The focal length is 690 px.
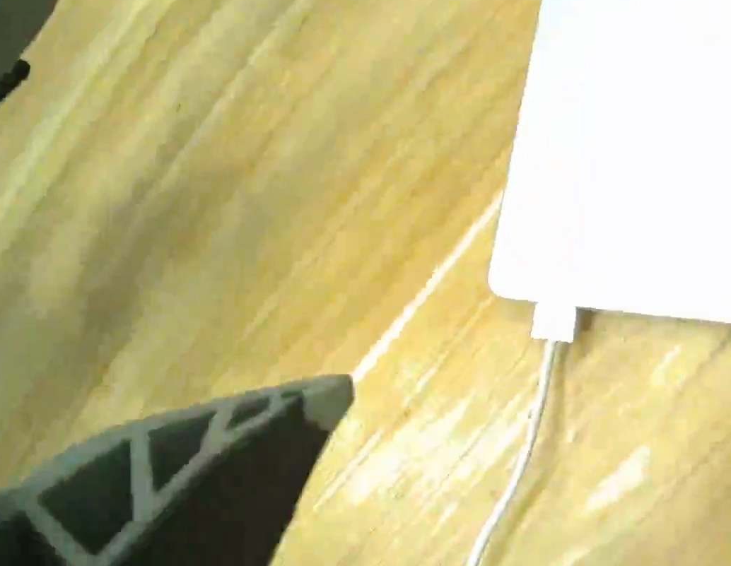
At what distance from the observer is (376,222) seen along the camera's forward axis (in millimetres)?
324

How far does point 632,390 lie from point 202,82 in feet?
1.07

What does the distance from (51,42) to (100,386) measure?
334 mm

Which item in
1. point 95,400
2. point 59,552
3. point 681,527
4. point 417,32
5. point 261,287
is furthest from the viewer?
point 95,400

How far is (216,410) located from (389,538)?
20.6 cm

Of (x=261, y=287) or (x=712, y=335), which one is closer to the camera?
(x=712, y=335)

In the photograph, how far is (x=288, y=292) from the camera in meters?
0.35

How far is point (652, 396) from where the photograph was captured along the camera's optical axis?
8.91 inches

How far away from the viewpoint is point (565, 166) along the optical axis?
24.8cm

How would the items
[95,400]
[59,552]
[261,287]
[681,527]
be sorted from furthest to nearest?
[95,400] > [261,287] > [681,527] > [59,552]

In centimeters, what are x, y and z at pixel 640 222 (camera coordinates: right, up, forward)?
(9.2, 2.0, 22.4)

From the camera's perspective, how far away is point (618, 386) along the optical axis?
23.5 cm

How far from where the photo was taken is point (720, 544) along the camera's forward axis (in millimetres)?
203

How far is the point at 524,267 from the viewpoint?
250mm

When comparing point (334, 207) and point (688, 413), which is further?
point (334, 207)

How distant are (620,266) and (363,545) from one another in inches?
6.16

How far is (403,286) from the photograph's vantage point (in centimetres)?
30.6

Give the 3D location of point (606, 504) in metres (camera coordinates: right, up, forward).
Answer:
(0.079, -0.078, 0.230)

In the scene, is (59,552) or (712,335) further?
(712,335)

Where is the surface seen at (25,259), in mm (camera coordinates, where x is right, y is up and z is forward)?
(-244, 15, 531)

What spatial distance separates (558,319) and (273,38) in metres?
0.26

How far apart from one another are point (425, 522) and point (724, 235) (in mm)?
158

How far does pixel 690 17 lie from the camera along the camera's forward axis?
0.23m
